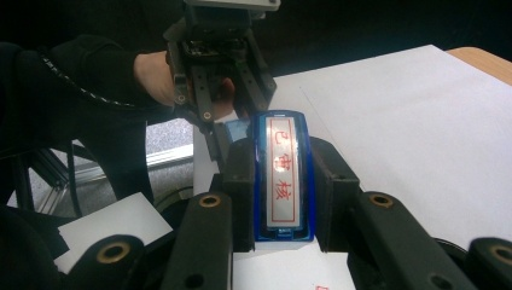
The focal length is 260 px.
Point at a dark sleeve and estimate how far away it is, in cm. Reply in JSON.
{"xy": [91, 58], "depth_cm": 26.9}
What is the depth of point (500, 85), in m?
0.407
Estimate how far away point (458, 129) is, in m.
0.351
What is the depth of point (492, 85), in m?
0.411
